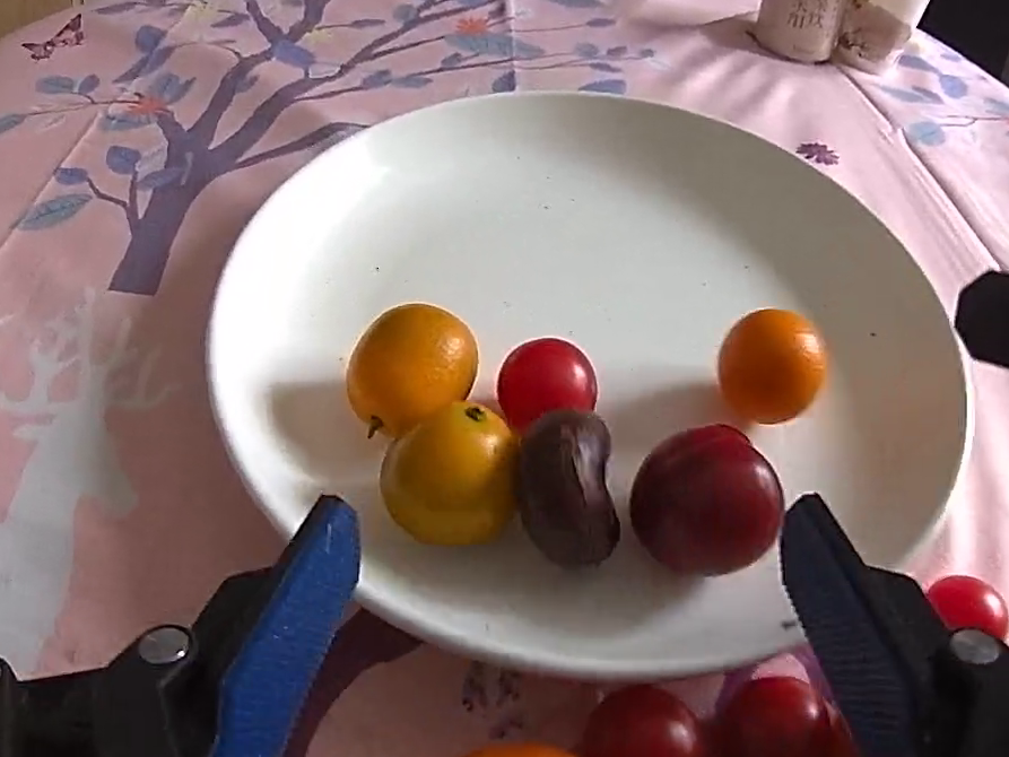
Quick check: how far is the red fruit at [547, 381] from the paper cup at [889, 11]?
448 mm
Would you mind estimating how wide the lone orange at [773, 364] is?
36 mm
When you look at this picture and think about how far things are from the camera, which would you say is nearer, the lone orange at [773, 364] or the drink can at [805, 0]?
The lone orange
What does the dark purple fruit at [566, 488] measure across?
22 mm
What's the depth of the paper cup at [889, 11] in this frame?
458 mm
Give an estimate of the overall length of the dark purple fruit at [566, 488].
39 mm
